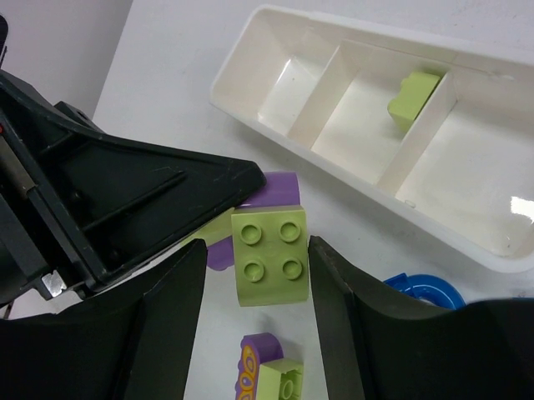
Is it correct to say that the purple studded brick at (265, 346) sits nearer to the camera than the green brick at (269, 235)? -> No.
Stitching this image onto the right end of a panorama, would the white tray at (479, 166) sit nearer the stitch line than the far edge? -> No.
